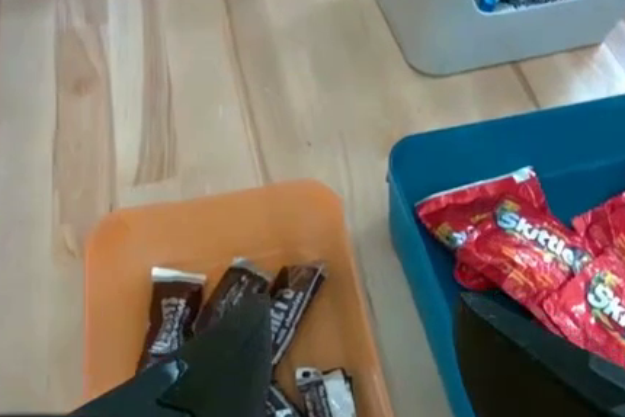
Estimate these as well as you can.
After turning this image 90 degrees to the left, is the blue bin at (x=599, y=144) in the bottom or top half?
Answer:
top
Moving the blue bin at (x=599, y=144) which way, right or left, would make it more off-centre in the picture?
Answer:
right
